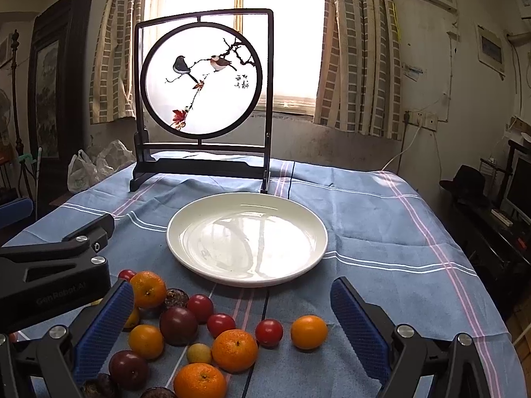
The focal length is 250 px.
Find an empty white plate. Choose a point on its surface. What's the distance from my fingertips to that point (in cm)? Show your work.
Where the fingertips would meet: at (235, 278), depth: about 12.9 cm
Empty white plate: at (303, 237), depth: about 40.0 cm
Forward = object depth - fingertip depth = 40.0 - 12.9 = 27.1 cm
Right of the fingertips: about 11.7 cm
Down from the fingertips: about 0.7 cm
Straight-line distance = sqrt(forward^2 + right^2 + down^2) = sqrt(27.1^2 + 11.7^2 + 0.7^2) = 29.5 cm
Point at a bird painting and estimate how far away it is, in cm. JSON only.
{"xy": [202, 100], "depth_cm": 54.1}
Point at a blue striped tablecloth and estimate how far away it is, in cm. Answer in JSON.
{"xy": [391, 243], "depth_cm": 38.9}
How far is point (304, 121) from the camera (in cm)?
114.2
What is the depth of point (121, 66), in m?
1.075
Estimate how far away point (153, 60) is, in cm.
49.7
